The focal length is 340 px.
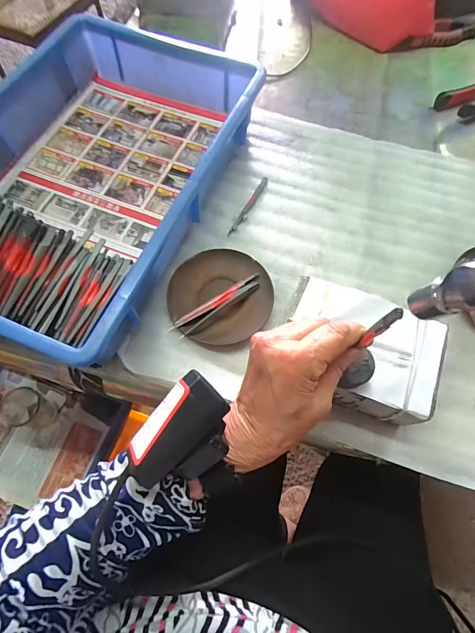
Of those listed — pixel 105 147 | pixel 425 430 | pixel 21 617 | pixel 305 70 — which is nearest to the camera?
pixel 21 617

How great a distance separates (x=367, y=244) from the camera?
424 millimetres

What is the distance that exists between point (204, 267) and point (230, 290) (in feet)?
0.139

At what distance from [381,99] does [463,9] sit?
310 mm

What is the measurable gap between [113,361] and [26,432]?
36.8 centimetres

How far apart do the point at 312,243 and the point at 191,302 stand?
0.170 metres

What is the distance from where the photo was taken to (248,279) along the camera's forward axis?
387 mm

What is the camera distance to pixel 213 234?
421mm

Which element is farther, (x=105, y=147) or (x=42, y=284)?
(x=105, y=147)

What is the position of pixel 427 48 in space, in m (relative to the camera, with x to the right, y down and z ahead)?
(0.335, -0.473, 0.601)

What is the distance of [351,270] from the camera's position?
0.410 m

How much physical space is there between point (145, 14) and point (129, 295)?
0.599 m

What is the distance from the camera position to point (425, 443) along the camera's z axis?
33.2 cm

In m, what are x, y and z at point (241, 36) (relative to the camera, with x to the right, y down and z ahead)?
(0.008, -0.501, 0.609)

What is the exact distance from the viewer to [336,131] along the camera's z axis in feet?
1.640

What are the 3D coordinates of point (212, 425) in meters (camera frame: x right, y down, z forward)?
(-0.015, 0.068, 0.213)

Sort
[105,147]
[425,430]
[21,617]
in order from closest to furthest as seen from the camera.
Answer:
[21,617] < [425,430] < [105,147]

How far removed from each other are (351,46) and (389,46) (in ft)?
0.229

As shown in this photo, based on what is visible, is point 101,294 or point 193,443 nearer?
point 193,443

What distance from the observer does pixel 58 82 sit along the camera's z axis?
47.1 centimetres

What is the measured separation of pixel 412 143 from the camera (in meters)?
0.507

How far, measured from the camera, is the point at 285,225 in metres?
0.435
